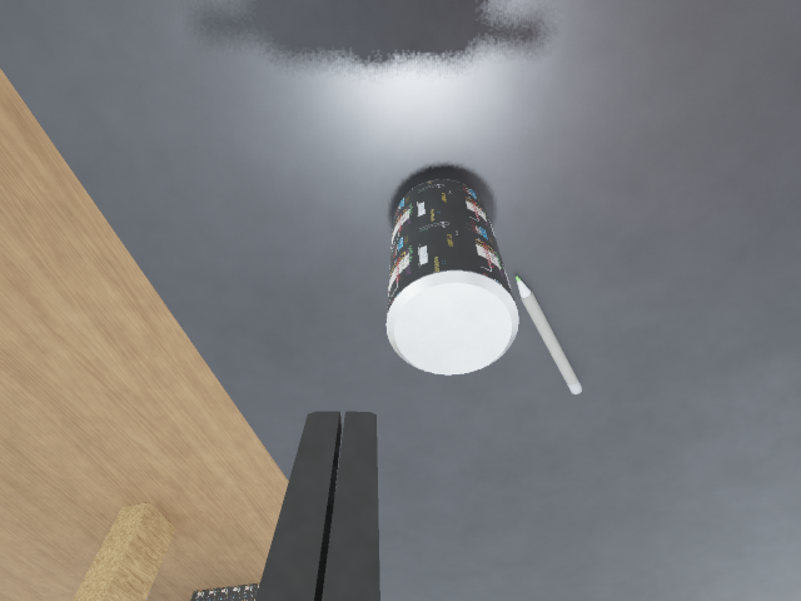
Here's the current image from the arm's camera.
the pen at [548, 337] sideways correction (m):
right: 0.132
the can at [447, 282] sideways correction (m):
right: 0.034
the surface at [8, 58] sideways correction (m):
left: 0.216
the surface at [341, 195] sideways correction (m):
left: 0.027
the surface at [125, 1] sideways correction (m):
left: 0.138
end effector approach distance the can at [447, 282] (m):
0.115
